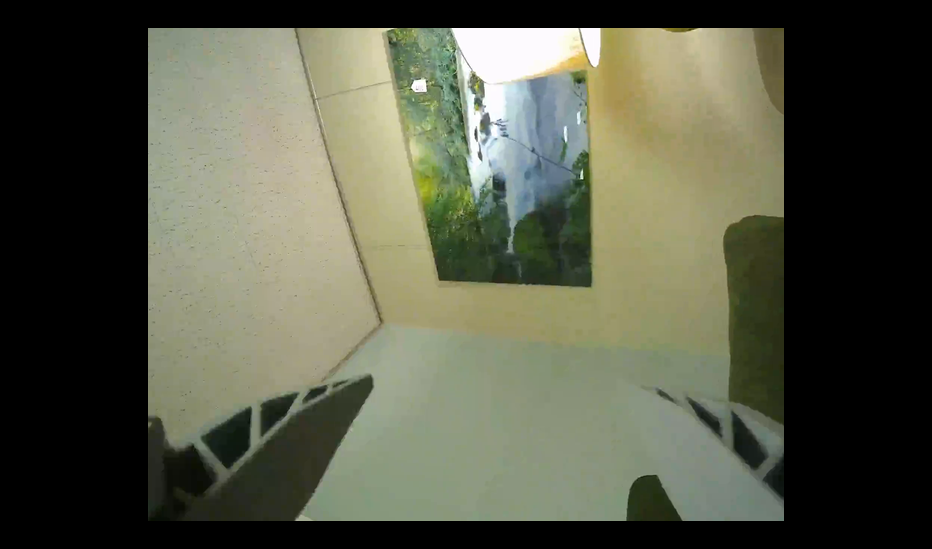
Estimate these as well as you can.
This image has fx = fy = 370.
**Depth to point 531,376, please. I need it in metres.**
1.66m

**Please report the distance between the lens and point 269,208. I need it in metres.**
1.60m

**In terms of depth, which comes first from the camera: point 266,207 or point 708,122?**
point 708,122

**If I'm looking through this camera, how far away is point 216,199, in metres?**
1.37m

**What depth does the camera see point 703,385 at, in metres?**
1.43m

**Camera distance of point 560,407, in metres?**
1.46m

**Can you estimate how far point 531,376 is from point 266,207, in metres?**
1.42m

